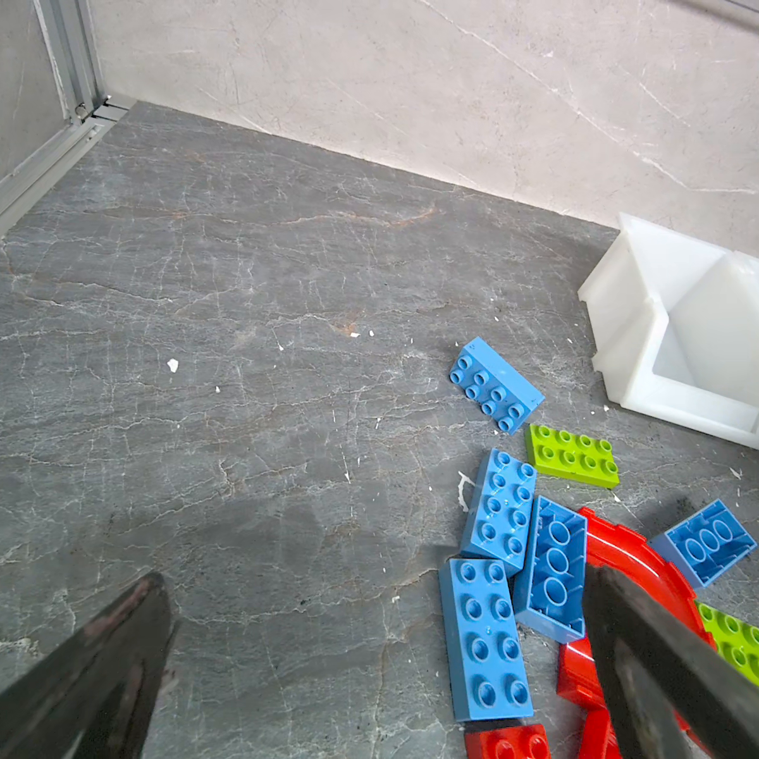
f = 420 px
- If the rule is 'grab the lime green studded plastic brick located at [574, 456] unless it is farther from the camera than the blue brick located at [490, 689]', should the lime green studded plastic brick located at [574, 456] be grabbed?
- No.
- Using screen coordinates where y increases downward, is the dy needed to move a cursor from the blue brick located at [490, 689] to the lime green studded plastic brick located at [574, 456] negative or positive?
- Negative.
- If depth keying removed only the more distant of the blue brick located at [490, 689] and the lime green studded plastic brick located at [574, 456], would the lime green studded plastic brick located at [574, 456] stay in the picture?
- No.
